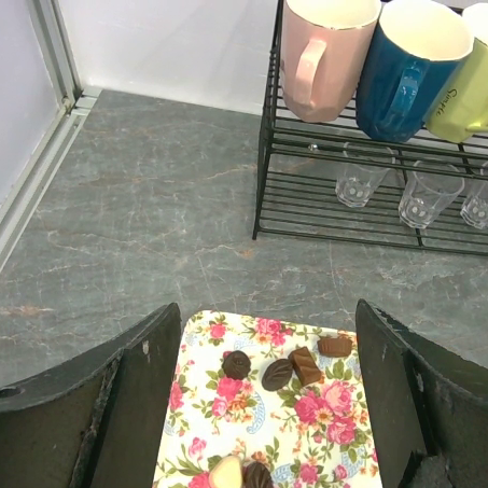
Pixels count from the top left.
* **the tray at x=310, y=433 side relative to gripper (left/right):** right
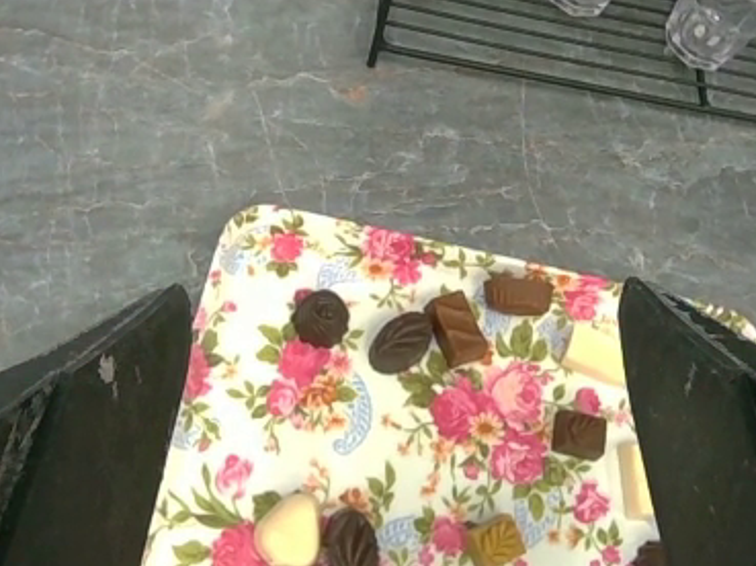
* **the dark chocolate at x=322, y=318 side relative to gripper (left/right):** left
